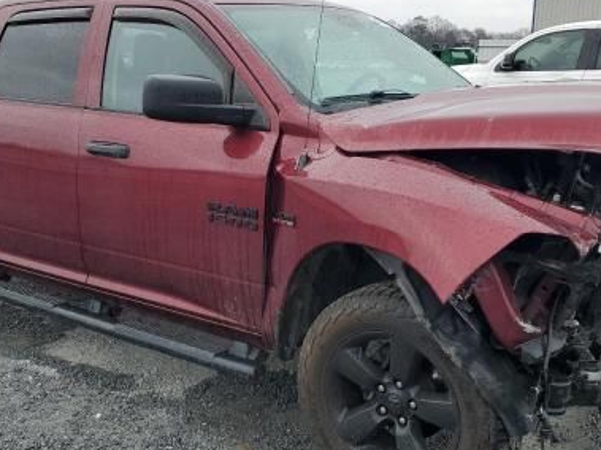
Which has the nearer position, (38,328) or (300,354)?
(300,354)

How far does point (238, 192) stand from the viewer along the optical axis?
3.01 m

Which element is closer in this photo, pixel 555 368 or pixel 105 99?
pixel 555 368

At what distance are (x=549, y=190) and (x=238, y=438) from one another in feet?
5.56

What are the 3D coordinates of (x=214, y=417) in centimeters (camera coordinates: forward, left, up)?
(356, 40, -89)

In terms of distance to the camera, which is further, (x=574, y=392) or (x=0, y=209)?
(x=0, y=209)

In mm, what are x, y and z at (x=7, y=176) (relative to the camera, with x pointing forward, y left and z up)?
(3854, 1488, 246)

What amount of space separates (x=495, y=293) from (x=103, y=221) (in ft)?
5.95

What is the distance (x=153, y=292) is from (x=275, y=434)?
839 mm

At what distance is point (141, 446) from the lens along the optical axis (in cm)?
329

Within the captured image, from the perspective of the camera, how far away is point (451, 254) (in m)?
2.45

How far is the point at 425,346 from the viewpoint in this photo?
2.68m

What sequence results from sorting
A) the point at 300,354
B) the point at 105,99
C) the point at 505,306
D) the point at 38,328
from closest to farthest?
the point at 505,306 → the point at 300,354 → the point at 105,99 → the point at 38,328

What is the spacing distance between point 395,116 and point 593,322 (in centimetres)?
103

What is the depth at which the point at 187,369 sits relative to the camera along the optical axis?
4084 mm

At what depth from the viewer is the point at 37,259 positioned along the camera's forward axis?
3931 millimetres

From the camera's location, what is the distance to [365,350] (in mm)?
2880

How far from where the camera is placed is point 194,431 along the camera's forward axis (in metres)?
3.42

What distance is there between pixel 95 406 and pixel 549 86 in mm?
2459

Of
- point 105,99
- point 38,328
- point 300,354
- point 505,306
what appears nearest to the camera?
point 505,306

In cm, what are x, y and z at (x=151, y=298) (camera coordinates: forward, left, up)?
(348, 68, -33)

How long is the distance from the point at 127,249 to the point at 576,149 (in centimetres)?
197

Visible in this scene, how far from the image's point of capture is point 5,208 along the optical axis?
3929 millimetres
